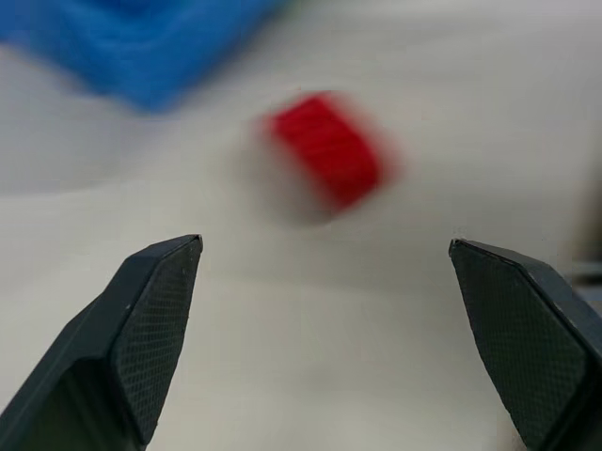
viewer distance to point (519, 423) (centimeters) = 7.0
closer to camera (point (475, 330) vs point (297, 139)) = point (475, 330)
point (485, 361) distance to camera (centimeters) = 8.2
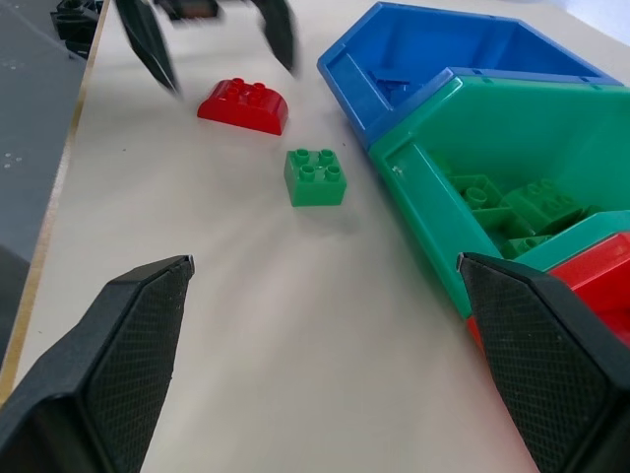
viewer distance to point (535, 359) (centimeters) = 7.0
closer to camera (point (562, 169) vs point (63, 306)) = point (63, 306)
point (79, 105) distance to camera (centimeters) = 26.8
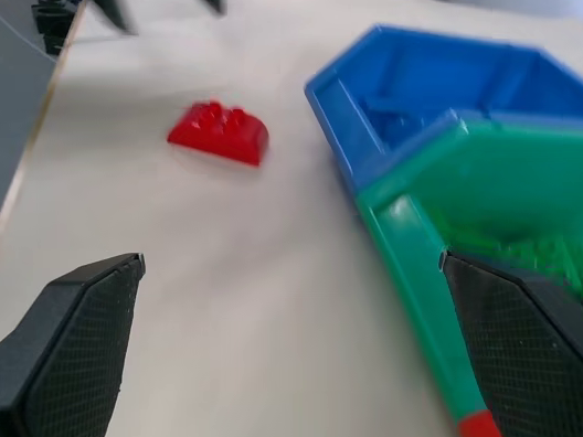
viewer distance to point (313, 215) (centimeters) = 26.1
closer to camera (point (534, 317) vs point (391, 91)) = point (534, 317)
point (225, 163) distance to camera (centimeters) = 28.2
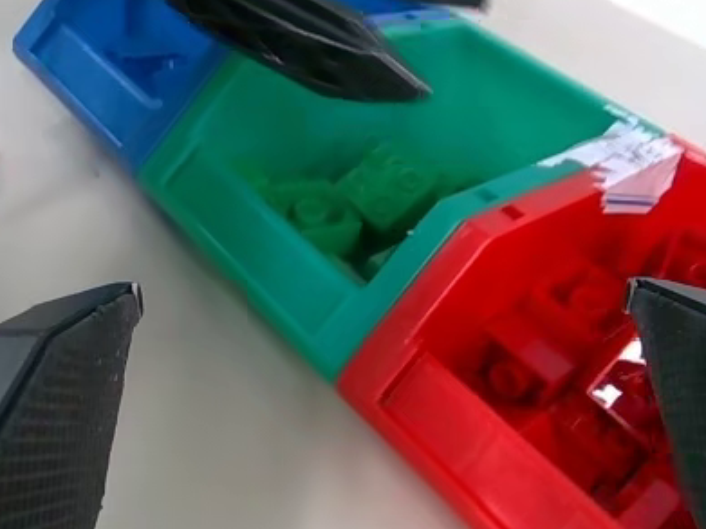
viewer distance to point (338, 419) (centimeters) = 23.8
closer to camera (point (0, 130) vs point (455, 396)) = point (455, 396)
point (94, 316) distance to camera (centimeters) = 8.5
